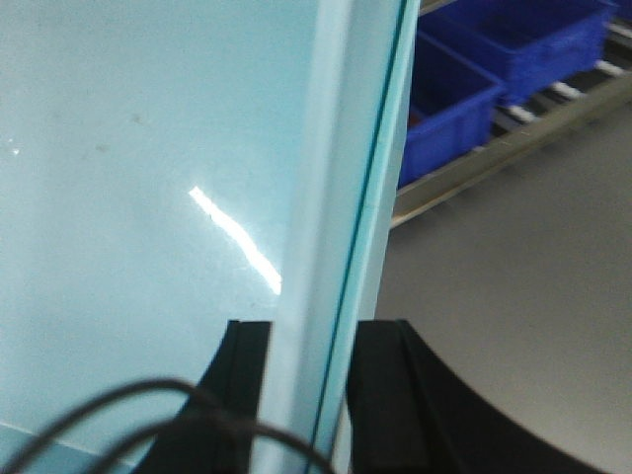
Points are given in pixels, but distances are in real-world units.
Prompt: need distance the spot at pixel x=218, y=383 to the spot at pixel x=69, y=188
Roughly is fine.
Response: 16 cm.

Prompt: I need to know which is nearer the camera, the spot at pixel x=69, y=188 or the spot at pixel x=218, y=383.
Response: The spot at pixel x=218, y=383.

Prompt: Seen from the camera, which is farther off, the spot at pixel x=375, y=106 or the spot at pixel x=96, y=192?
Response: The spot at pixel x=96, y=192.

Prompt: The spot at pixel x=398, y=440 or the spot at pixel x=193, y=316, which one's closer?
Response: The spot at pixel x=398, y=440.

